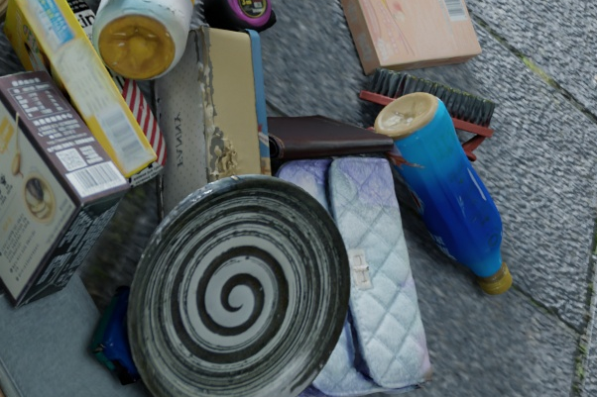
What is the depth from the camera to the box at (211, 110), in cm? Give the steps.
Opposite edges: (257, 34), (161, 216)
Physical size parallel to the image plane ≈ 15.9 cm
Size in the image = sqrt((257 - 161)^2 + (216 - 34)^2) = 206 px
Focal length ≈ 910 px
Distance from the camera = focal length * physical size / size in the image = 910 * 15.9 / 206 = 70.2 cm
